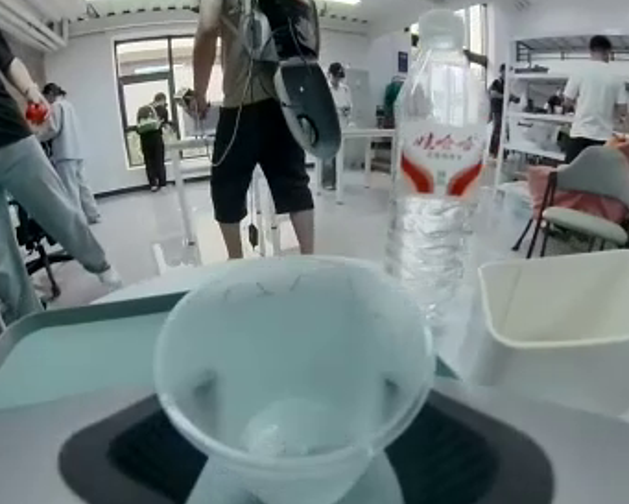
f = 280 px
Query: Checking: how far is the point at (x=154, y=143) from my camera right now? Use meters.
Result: about 3.86 m
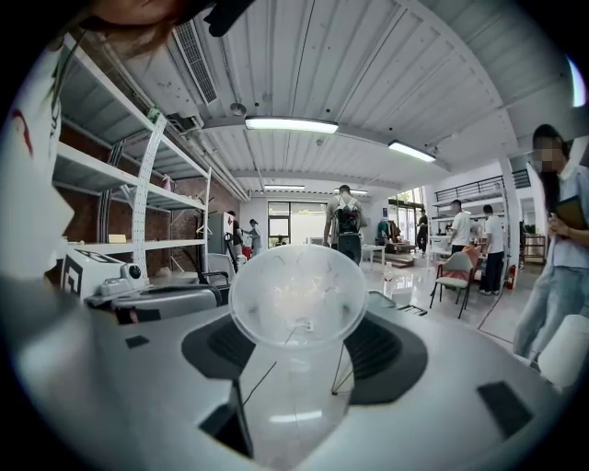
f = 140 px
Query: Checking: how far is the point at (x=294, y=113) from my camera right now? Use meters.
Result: about 1.72 m
